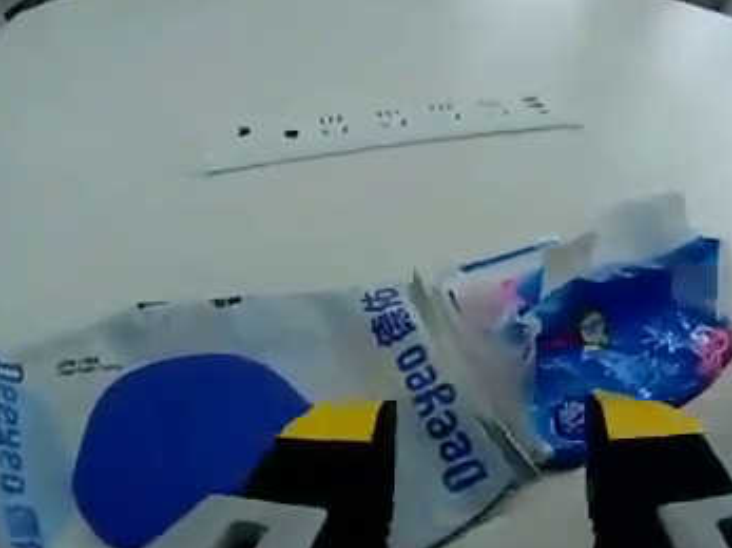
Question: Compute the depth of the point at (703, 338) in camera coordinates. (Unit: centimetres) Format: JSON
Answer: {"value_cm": 17.2}

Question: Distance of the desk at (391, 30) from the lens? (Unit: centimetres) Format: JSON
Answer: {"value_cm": 41.6}

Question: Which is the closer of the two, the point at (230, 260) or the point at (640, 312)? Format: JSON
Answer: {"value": "point at (640, 312)"}

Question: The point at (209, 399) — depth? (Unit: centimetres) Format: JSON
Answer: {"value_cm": 15.8}

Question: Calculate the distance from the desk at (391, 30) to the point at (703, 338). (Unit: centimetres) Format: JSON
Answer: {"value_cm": 40.4}

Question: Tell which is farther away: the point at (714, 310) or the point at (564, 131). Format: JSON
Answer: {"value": "point at (564, 131)"}

